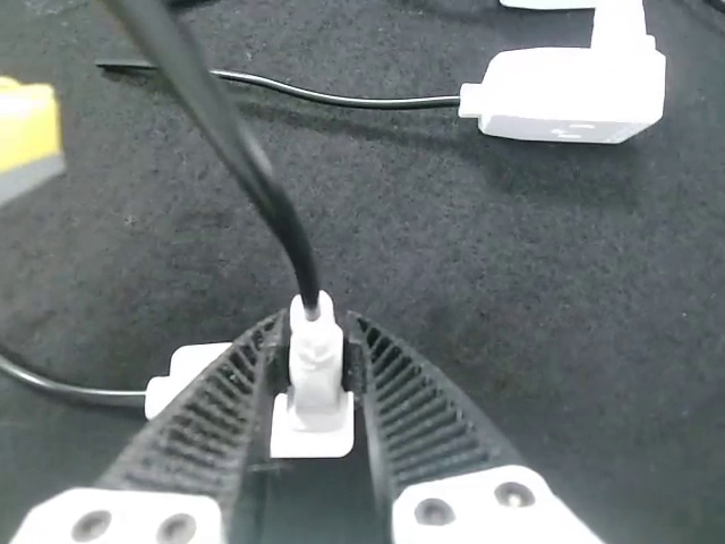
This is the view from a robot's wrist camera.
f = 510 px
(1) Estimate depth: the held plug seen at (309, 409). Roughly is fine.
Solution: 13 cm
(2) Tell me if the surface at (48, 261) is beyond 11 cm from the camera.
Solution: yes
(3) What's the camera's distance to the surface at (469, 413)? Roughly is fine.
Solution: 9 cm
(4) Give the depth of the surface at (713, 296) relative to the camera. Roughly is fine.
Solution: 16 cm
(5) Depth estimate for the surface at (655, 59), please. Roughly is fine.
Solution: 15 cm
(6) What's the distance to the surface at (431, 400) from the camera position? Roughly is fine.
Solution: 10 cm
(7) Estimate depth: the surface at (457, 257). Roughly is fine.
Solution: 16 cm
